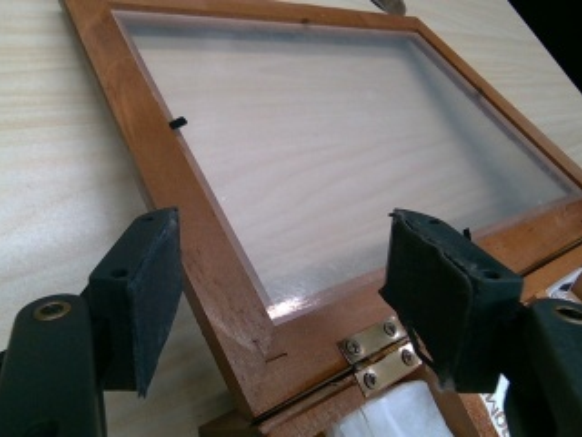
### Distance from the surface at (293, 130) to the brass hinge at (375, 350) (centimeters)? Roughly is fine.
13 cm

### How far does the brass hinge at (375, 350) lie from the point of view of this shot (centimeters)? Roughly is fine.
12 cm

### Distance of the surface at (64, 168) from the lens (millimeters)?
143 mm

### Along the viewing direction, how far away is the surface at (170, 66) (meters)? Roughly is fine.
0.19 m

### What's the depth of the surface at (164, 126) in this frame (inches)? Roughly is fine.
5 in

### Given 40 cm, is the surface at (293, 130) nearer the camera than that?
Yes

